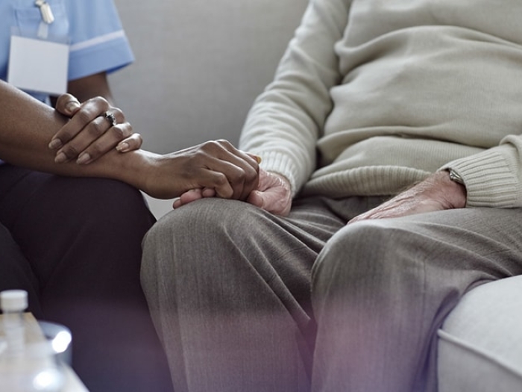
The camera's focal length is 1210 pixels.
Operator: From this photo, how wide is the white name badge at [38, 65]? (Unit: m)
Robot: 0.08 meters
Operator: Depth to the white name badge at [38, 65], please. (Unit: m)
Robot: 1.58 meters
